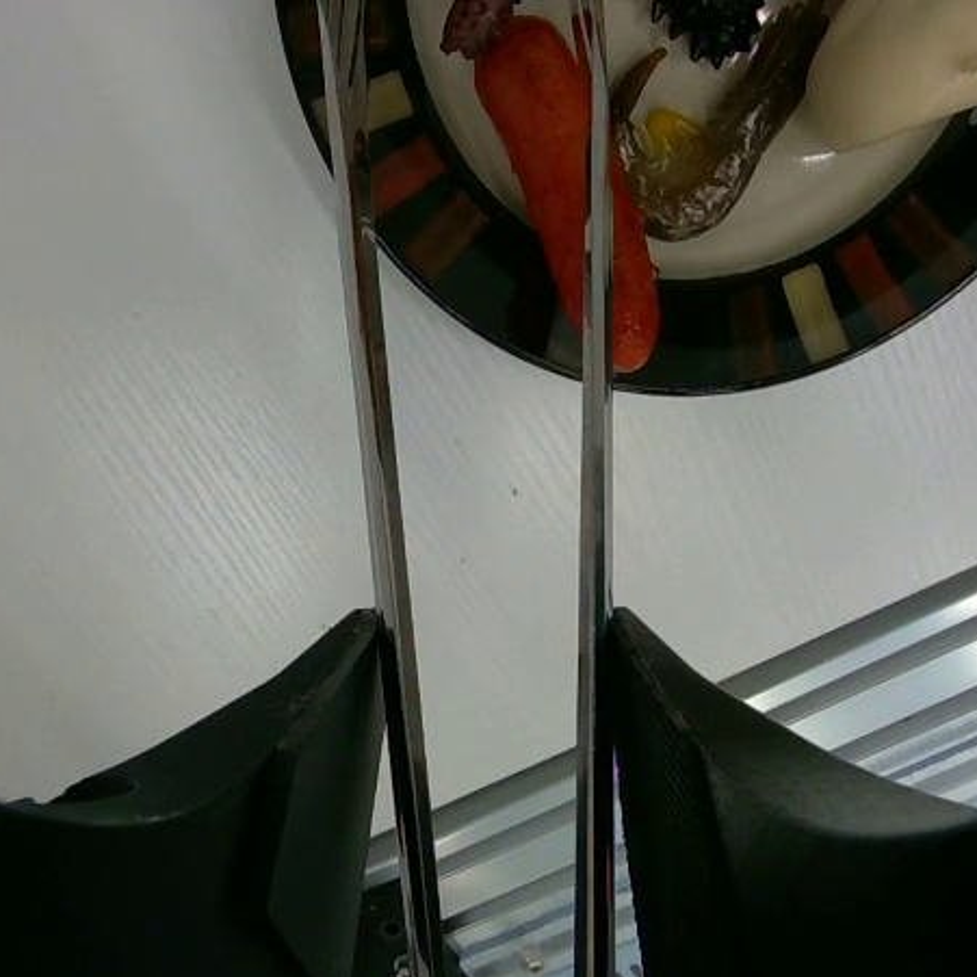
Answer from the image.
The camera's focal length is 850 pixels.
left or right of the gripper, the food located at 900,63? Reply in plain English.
Right, judging by the image.
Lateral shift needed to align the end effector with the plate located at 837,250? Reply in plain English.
About 4.0 inches to the right, I think.
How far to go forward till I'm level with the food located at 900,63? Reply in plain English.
4.7 inches or so.
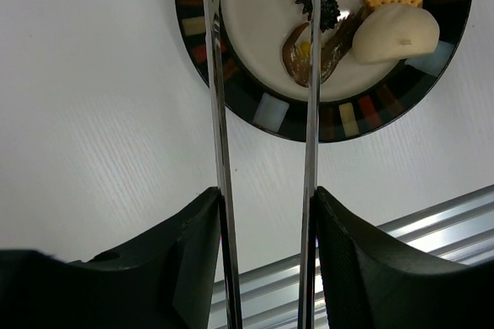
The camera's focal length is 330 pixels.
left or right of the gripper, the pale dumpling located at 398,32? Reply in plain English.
Right, judging by the image.
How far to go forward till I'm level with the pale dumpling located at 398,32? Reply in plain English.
4.6 inches or so.
